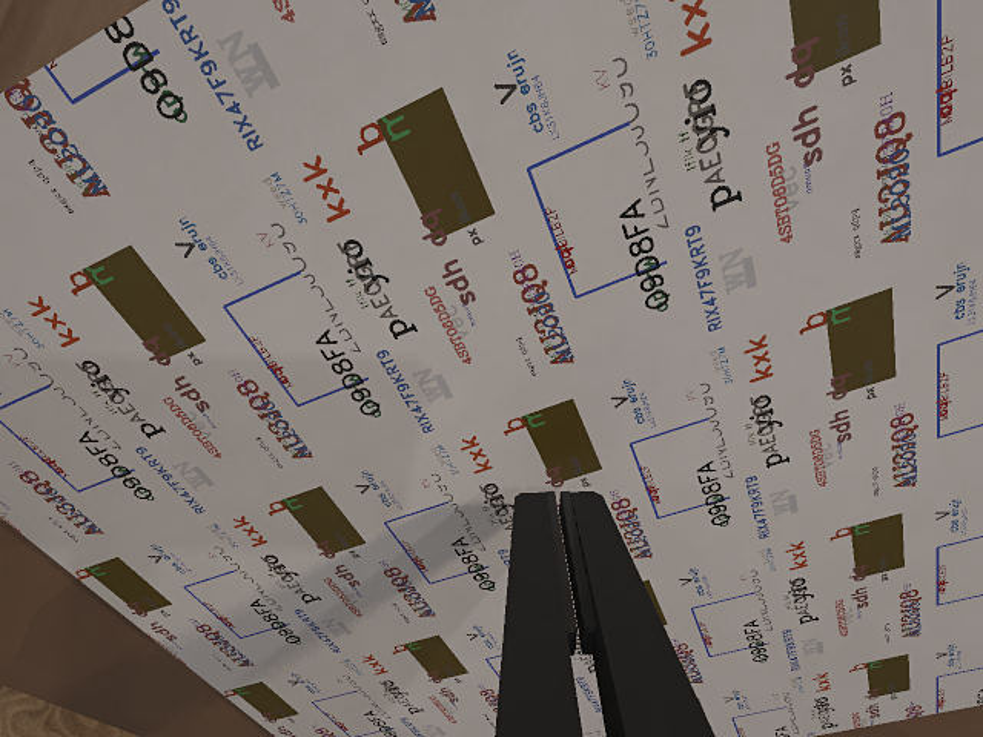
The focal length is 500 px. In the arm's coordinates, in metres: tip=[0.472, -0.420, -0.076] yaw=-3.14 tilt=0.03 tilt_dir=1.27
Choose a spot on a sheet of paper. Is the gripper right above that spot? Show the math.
Sheet of paper: at (496, 321)
Spot straight below the gripper: (552, 470)
Error right in the image ≈ -0.010 m
Error up in the image ≈ 0.031 m
Image right, in the arm's axes = (cos(yaw), sin(yaw)) = (cos(-3.14), sin(-3.14)) = (-1.000, -0.002)
Image up, in the arm's axes = (-sin(yaw), cos(yaw)) = (0.002, -1.000)
Move = error right × image right + error up × image up = -0.010 × (-1.000, -0.002) + 0.031 × (0.002, -1.000) = (0.010, -0.031) m
New position = tip + move = (0.472, -0.420) + (0.010, -0.031) = (0.482, -0.451) m
Length of the move = √(0.010² + (-0.031)²) = 0.033 m
Lined up (within 0.02 m)? 0.033 ≥ 0.02, so no
